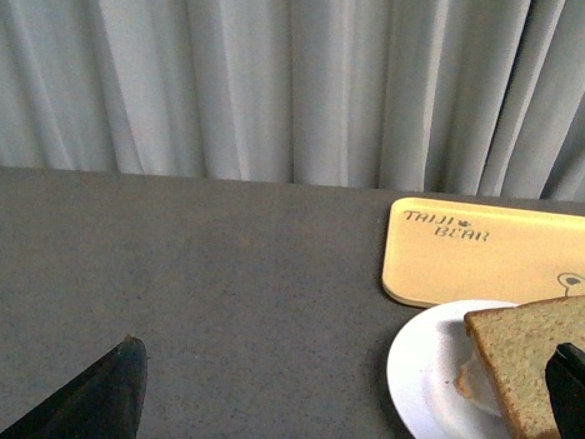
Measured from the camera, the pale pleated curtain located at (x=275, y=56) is 26.4 inches away.
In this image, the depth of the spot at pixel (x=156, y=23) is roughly 26.3 inches.
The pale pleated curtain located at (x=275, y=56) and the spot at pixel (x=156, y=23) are 6.3 inches apart.
